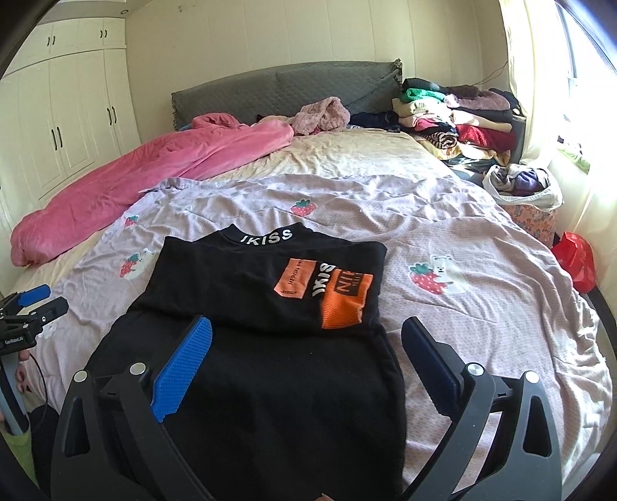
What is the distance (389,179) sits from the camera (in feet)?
1.969

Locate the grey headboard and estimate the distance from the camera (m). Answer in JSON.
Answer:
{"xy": [309, 89], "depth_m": 1.644}

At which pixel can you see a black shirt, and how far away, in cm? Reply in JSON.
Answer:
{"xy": [270, 278], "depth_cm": 31.9}

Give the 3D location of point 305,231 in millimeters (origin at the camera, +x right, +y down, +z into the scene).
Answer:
(-2, -37, 405)

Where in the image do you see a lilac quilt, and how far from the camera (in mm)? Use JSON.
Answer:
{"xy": [444, 239], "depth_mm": 369}

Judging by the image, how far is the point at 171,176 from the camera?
800 mm

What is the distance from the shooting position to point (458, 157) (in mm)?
1246

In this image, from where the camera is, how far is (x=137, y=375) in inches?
2.31

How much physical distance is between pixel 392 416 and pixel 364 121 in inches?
73.68

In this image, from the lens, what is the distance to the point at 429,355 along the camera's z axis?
7.8 centimetres

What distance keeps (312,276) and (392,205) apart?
0.267 meters

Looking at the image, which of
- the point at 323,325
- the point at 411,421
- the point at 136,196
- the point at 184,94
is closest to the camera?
the point at 411,421

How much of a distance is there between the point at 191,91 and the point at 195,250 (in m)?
2.284

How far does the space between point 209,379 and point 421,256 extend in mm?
337

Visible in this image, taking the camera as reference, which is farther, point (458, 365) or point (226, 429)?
point (226, 429)

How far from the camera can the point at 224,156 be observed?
910mm

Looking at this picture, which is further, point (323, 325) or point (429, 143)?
point (429, 143)

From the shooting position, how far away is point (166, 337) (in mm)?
250

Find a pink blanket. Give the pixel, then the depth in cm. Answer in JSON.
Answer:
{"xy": [147, 170], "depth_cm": 77.4}

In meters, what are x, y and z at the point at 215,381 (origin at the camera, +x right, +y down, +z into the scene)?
(-0.091, 0.127, 0.197)

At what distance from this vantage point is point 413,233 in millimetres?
376

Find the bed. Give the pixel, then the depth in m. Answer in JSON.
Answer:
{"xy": [392, 155], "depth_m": 0.898}
